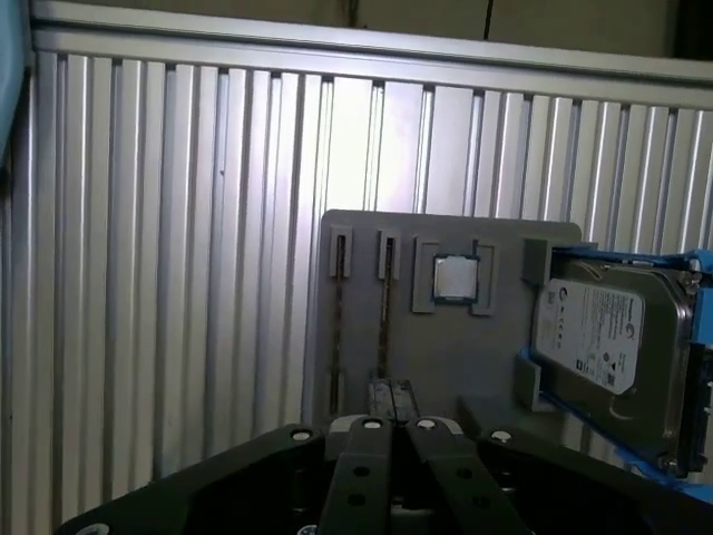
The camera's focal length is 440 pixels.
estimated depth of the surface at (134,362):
35 centimeters
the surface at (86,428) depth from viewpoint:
35 centimeters
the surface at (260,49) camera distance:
33 centimeters
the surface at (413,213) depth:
35 centimeters
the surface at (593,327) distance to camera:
27 centimeters
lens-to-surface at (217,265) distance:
35 centimeters
